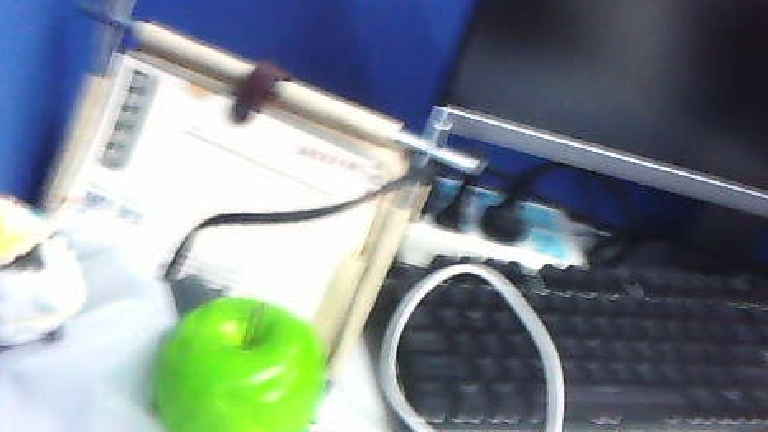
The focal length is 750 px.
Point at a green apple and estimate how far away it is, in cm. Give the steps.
Pixel: (241, 363)
Edge pixels: (162, 347), (309, 421)
Size in pixels = √((309 − 162)² + (421 − 347)²) = 165 px
Physical size ≈ 7.7 cm
Distance from the camera = focal length × physical size ÷ size in pixels = 750 × 7.7 ÷ 165 = 35.0 cm
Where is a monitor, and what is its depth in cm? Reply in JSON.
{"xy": [684, 30], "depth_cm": 45.0}
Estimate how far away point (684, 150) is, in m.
0.496
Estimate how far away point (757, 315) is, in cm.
57.1
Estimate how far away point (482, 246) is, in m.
0.563
